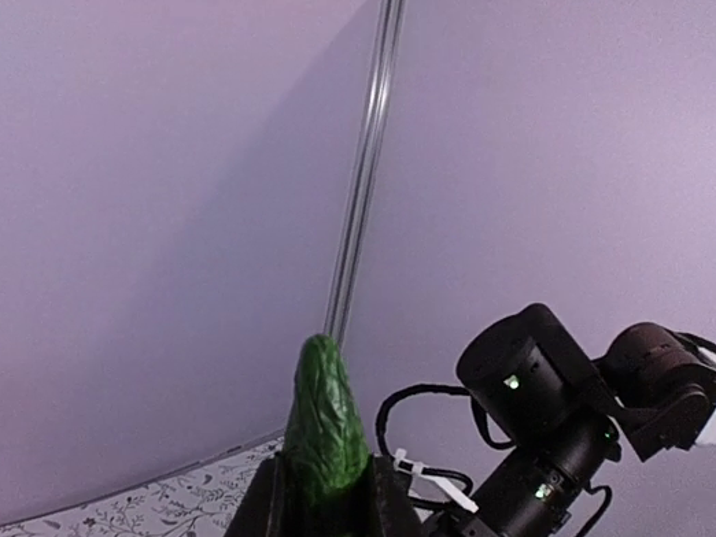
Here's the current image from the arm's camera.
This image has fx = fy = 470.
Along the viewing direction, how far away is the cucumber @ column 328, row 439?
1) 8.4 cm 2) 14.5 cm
1) 8.4 cm

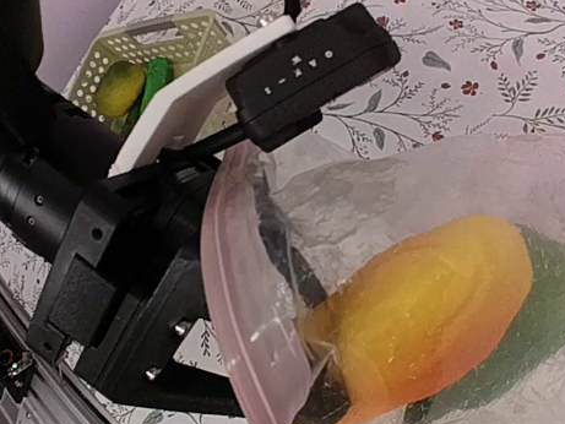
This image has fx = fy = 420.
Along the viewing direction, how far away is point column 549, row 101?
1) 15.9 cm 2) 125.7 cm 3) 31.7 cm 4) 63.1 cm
3) 31.7 cm

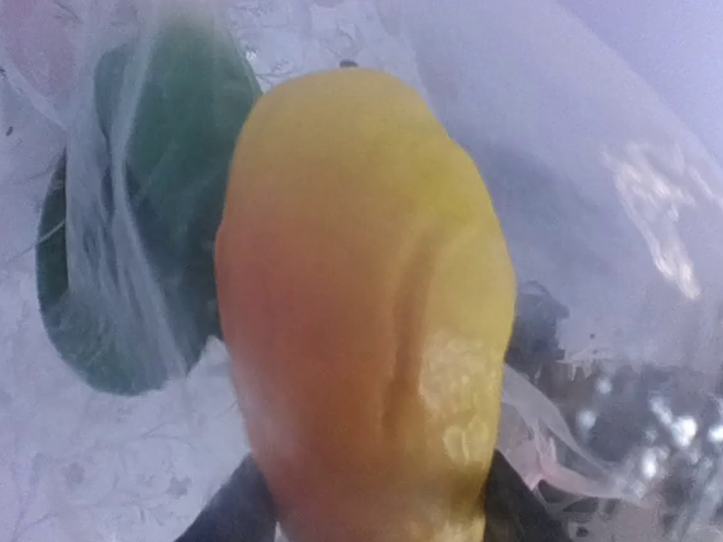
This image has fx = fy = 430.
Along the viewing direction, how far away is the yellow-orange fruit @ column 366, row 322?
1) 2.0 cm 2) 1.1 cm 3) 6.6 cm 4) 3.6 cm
3) 6.6 cm

